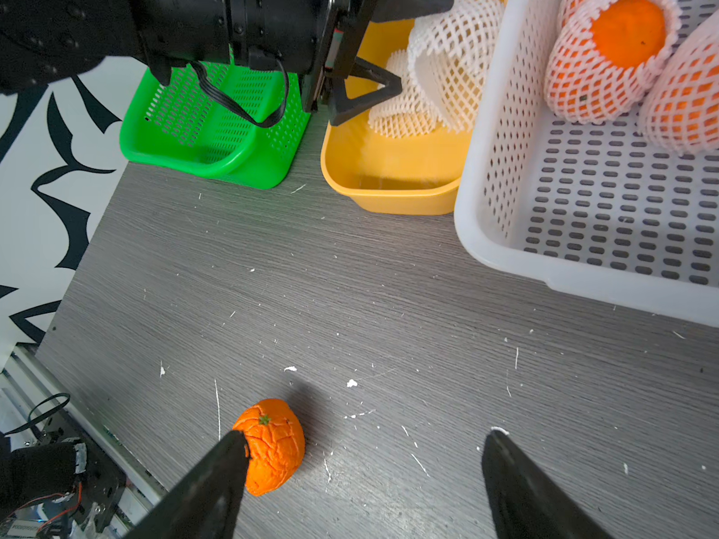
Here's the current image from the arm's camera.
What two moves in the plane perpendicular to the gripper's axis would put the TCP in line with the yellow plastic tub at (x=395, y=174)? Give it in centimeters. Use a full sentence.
To line the gripper up with the yellow plastic tub at (x=395, y=174) in its own frame, it should move 2.7 centimeters to the right and 2.7 centimeters up.
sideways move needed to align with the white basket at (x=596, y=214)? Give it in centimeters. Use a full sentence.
Centering the tool tip on the white basket at (x=596, y=214) calls for a sideways translation of 19.1 centimeters to the right.
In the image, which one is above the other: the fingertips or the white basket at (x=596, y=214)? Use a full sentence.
The white basket at (x=596, y=214) appears above the fingertips in the image.
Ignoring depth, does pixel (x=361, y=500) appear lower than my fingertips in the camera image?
Yes.
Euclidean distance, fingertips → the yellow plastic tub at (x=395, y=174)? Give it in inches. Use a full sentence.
The yellow plastic tub at (x=395, y=174) is located 11.6 inches from the end effector's fingertips.
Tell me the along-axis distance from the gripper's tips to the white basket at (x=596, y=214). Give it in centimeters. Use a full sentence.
Projected onto the approach axis, the distance from the fingertips to the white basket at (x=596, y=214) comes to 18.9 centimeters.
